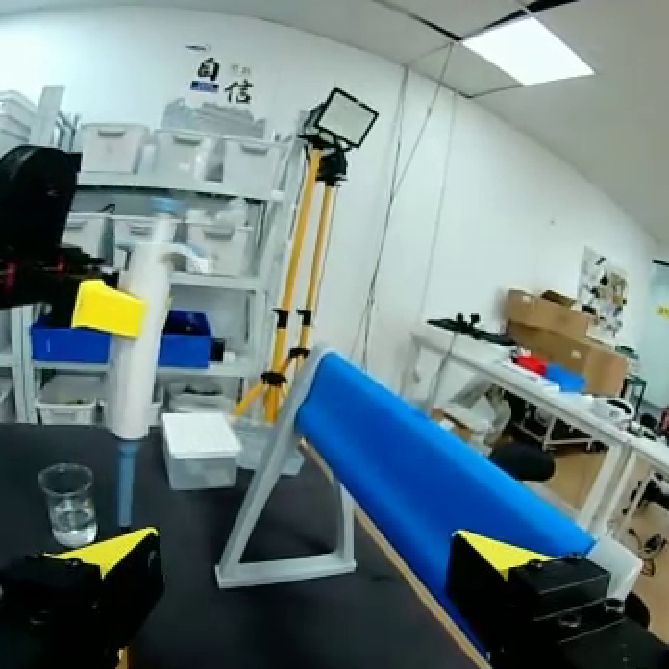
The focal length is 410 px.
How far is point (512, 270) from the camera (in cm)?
298.1
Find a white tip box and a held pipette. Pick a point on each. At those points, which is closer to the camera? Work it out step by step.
White tip box: at (200, 448), depth ≈ 56.3 cm
Held pipette: at (129, 356), depth ≈ 21.9 cm
Comparison: 21.9 < 56.3
Closer: held pipette
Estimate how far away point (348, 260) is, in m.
2.472
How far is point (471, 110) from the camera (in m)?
2.360
